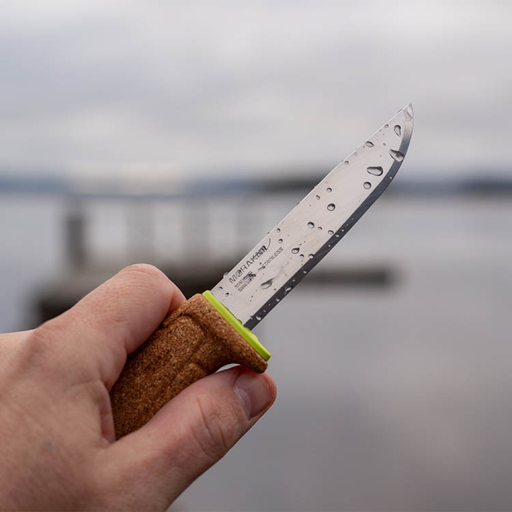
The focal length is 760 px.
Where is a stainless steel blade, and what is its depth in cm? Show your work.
Location: (316, 224)
Opposite edges: (231, 311), (411, 105)
Size in the image = √((411 − 231)² + (311 − 105)²) = 274 px
True size ≈ 9.4 cm
Distance = focal length × true size / size in the image = 760 × 9.4 / 274 = 26.1 cm
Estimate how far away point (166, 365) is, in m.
0.253
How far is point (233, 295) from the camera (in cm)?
26.2
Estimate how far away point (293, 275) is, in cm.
26.2
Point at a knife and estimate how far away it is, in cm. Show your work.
Location: (256, 283)
Opposite edges: (115, 426), (412, 127)
Size in the image = √((412 − 115)² + (426 − 127)²) = 421 px
True size ≈ 14.5 cm
Distance = focal length × true size / size in the image = 760 × 14.5 / 421 = 26.2 cm
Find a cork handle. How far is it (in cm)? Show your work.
Location: (176, 362)
Opposite edges: (113, 409), (228, 323)
Size in the image = √((228 − 113)² + (409 − 323)²) = 144 px
True size ≈ 4.8 cm
Distance = focal length × true size / size in the image = 760 × 4.8 / 144 = 25.3 cm
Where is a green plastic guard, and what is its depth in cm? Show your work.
Location: (237, 325)
Opposite edges: (205, 292), (269, 358)
Size in the image = √((269 − 205)² + (358 − 292)²) = 92 px
True size ≈ 3.1 cm
Distance = focal length × true size / size in the image = 760 × 3.1 / 92 = 25.6 cm
